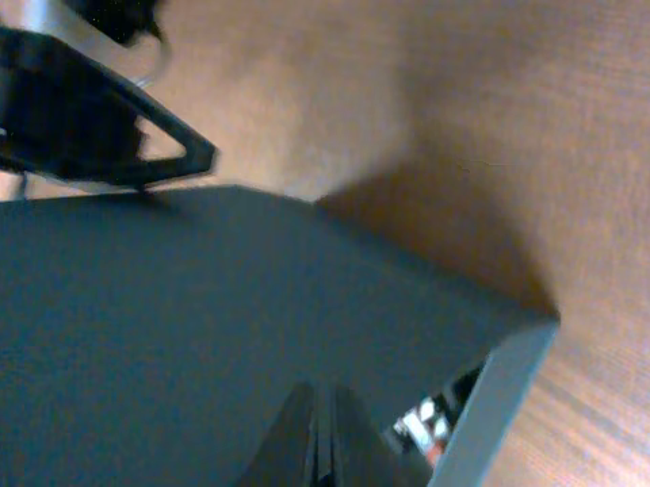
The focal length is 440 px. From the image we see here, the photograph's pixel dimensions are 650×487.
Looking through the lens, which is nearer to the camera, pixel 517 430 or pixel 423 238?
pixel 517 430

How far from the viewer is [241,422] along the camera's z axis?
97mm

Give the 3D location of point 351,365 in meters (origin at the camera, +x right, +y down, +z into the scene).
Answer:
(0.008, 0.036, 0.128)

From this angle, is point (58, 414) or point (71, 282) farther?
point (71, 282)

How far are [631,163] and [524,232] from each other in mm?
62

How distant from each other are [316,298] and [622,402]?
0.17m

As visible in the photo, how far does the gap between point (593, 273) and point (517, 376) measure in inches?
2.66

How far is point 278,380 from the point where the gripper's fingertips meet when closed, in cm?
2.2

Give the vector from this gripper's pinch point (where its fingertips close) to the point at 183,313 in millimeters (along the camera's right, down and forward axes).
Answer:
(-42, -13, 38)

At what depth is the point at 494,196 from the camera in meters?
0.26

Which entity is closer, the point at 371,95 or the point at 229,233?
the point at 229,233

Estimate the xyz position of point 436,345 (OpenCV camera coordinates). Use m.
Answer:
(0.039, 0.036, 0.153)

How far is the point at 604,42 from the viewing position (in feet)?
0.76

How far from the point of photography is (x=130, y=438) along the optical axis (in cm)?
8.7

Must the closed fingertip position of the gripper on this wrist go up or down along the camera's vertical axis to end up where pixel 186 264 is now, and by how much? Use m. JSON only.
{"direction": "up", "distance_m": 0.027}

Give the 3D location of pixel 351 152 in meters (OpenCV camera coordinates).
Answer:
(0.020, -0.070, 0.337)

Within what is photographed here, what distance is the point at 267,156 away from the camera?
0.40m

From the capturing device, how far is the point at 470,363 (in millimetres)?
149

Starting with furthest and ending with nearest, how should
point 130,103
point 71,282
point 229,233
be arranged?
1. point 130,103
2. point 229,233
3. point 71,282

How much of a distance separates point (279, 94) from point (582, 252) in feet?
0.91

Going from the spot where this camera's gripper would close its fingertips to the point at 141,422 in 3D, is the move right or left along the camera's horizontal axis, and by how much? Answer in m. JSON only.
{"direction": "left", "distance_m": 0.038}

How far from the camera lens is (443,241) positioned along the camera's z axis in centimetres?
28.4

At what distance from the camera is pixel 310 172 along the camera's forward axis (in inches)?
14.31

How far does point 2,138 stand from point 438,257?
0.25m

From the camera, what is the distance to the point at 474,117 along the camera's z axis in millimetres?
275

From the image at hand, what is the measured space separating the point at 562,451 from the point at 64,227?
0.873 feet

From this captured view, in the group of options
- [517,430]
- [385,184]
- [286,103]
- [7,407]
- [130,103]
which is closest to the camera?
[7,407]
